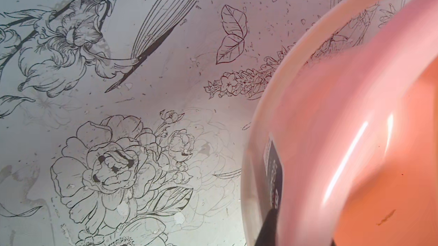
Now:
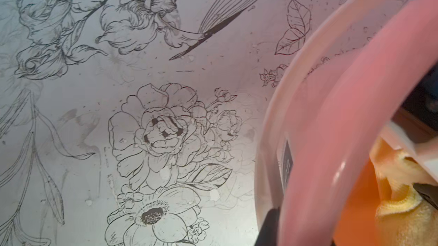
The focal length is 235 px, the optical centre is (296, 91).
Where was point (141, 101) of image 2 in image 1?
[82, 141]
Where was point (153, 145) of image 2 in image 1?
[105, 183]
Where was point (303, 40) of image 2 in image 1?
[242, 44]
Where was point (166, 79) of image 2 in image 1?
[105, 112]
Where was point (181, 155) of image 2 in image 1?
[137, 187]
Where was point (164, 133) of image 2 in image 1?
[114, 168]
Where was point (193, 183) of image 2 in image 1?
[154, 212]
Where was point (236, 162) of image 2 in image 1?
[196, 180]
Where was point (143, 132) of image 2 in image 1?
[91, 173]
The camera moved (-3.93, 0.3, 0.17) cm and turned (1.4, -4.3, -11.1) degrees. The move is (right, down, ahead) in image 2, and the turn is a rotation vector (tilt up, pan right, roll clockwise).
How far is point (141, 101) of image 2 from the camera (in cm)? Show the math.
In image 1: (82, 141)
Lens distortion: small
Corrected for the turn = (82, 141) rotated by (-1.4, 4.3, 11.1) degrees = (106, 106)
Disparity in x = 106 − 141 = -35 px
Pixels from centre = 106 − 296 = -190 px
Depth = (focal length × move right − pixels from centre × move ahead) / disparity = (235 × (-3.93) − (-190) × 0.17) / (-35) = (-923.55 − (-32.3)) / (-35) = -891.25 / (-35) = 25.5 cm
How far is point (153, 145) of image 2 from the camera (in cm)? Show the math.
In image 1: (105, 183)
Lens distortion: small, but non-square pixels can throw off triangulation
Estimated depth ≈ 25.4 cm
